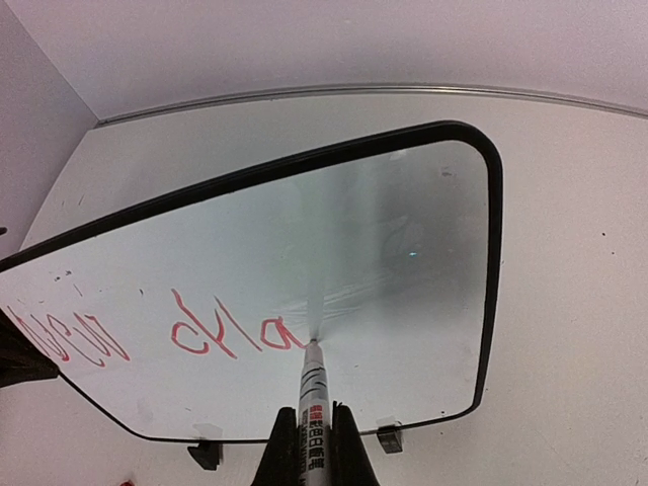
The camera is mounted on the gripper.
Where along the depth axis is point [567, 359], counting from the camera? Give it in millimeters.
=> 231 millimeters
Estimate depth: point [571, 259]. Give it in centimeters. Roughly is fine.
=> 27 centimeters
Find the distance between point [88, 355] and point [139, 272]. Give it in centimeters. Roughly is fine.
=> 10 centimeters
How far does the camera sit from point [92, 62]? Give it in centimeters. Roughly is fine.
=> 52 centimeters
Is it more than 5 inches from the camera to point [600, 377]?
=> yes
